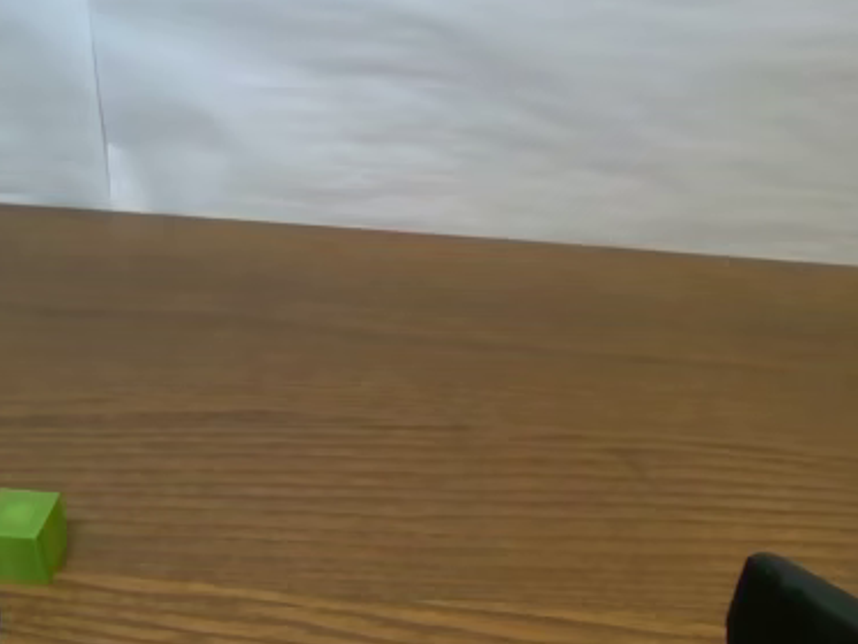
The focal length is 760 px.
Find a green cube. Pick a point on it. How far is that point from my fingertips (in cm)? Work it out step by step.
Where the fingertips would meet: pixel (360, 593), depth: about 9.9 cm
Green cube: pixel (21, 525), depth: about 30.5 cm
Forward = object depth - fingertip depth = 30.5 - 9.9 = 20.6 cm
Right of the fingertips: about -13.7 cm
Down from the fingertips: about 3.6 cm
Straight-line distance = sqrt(forward^2 + right^2 + down^2) = sqrt(20.6^2 + (-13.7)^2 + 3.6^2) = 25.0 cm
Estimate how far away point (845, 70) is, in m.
0.548
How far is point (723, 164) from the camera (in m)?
0.593
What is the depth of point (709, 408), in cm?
44.5
